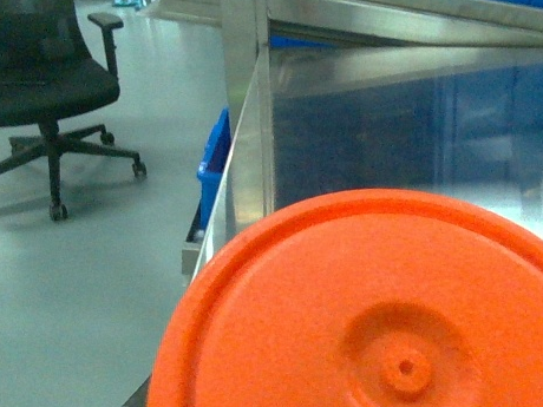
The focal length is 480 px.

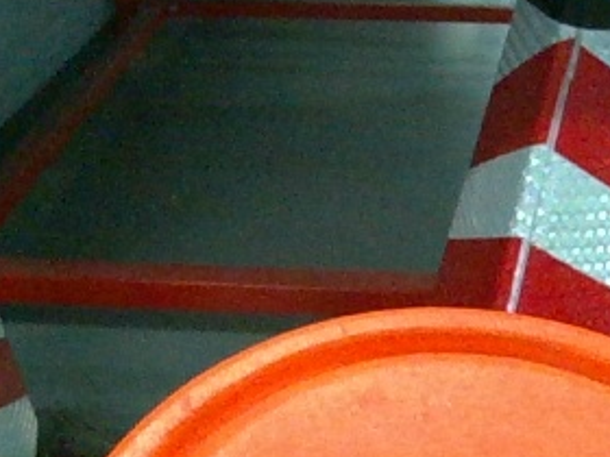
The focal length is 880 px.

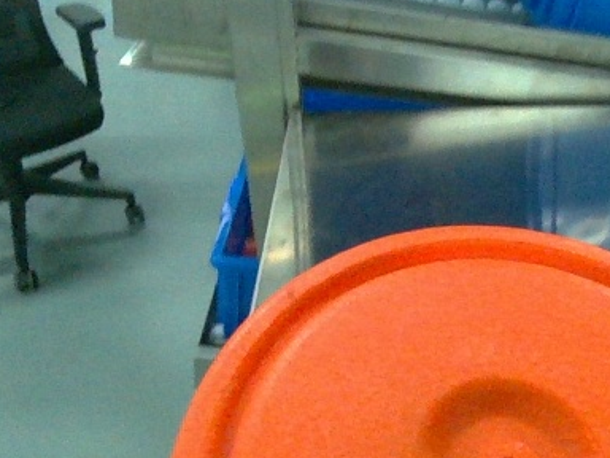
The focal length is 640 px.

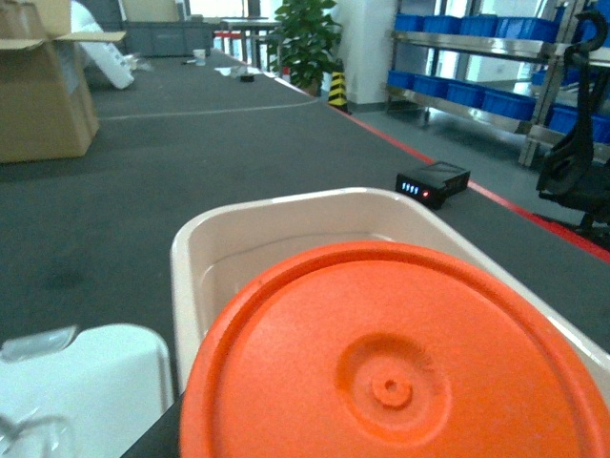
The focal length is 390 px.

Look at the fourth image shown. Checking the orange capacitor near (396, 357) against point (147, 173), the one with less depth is the orange capacitor near (396, 357).
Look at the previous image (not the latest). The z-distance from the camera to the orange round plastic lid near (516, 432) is 2.9 inches.
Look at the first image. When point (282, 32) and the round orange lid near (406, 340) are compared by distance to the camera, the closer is the round orange lid near (406, 340).
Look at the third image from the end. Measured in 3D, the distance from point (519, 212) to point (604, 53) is 4.3 inches.
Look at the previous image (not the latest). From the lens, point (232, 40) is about 25.4 inches away.
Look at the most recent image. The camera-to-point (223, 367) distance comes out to 3.2 inches.
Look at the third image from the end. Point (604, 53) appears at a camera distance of 21.1 inches.
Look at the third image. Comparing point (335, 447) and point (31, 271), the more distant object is point (31, 271).
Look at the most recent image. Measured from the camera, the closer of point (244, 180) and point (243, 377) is point (243, 377).
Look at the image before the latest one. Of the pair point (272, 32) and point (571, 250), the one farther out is point (272, 32).
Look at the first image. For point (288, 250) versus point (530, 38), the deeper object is point (530, 38).
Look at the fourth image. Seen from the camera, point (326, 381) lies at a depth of 3.1 inches.
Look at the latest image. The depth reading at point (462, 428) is 2.8 inches.
